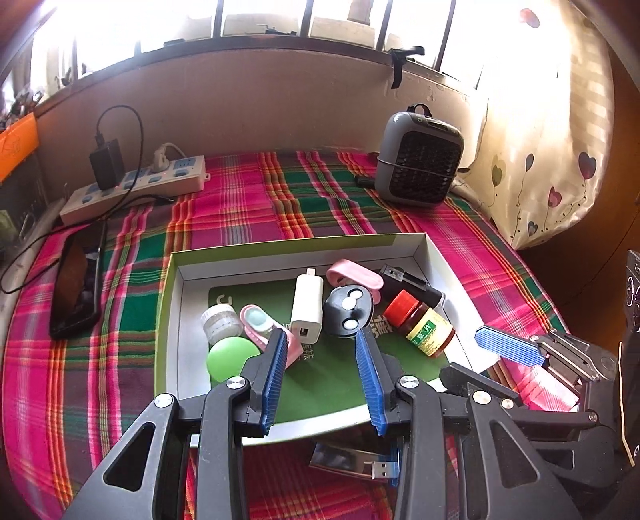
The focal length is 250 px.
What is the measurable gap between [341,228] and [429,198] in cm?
14.8

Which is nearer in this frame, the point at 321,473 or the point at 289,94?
the point at 321,473

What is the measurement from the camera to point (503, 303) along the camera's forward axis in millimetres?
238

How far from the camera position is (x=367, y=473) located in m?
0.114

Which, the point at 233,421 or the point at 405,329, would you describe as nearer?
the point at 233,421

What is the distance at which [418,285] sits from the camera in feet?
0.667

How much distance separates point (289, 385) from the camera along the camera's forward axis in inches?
6.13

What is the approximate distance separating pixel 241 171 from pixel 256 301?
0.241 metres

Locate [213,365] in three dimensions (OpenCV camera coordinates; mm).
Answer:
(-61, 54, 125)

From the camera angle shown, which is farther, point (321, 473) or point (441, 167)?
point (441, 167)

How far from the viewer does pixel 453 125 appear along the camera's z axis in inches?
17.01

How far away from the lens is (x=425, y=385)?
7.4cm

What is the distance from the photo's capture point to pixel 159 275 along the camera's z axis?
0.198 meters

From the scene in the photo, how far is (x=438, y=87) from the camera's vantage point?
1.173 feet

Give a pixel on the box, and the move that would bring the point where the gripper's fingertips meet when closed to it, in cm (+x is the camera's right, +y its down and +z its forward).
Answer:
[280,244], offset (-3.2, -5.7, 6.9)

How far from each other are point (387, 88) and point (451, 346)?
43.9 cm

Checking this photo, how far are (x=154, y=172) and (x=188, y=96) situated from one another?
0.139 meters

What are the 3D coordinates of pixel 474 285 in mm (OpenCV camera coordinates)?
(181, 16, 249)
